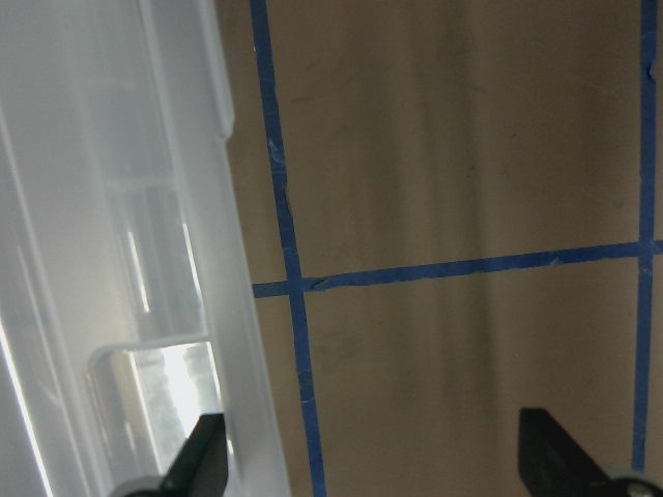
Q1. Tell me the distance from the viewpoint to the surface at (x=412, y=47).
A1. 11.7 inches

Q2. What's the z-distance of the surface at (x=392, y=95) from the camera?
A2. 11.9 inches

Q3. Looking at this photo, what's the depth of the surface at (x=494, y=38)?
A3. 11.7 inches

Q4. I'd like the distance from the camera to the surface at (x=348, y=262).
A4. 12.8 inches

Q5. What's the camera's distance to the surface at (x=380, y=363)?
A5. 13.4 inches

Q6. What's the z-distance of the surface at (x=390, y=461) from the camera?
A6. 14.0 inches

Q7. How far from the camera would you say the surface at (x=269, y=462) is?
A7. 8.4 inches

